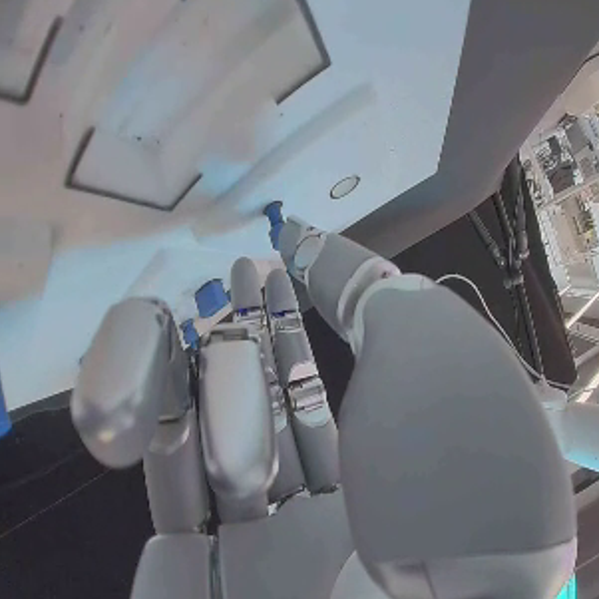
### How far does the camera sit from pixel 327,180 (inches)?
6.3 inches, roughly.

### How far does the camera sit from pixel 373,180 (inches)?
7.7 inches, roughly.

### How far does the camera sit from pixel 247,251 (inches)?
7.7 inches, roughly.

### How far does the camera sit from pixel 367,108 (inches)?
4.6 inches, roughly.

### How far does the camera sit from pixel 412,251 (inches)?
24.7 inches, roughly.

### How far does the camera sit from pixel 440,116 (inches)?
5.8 inches, roughly.

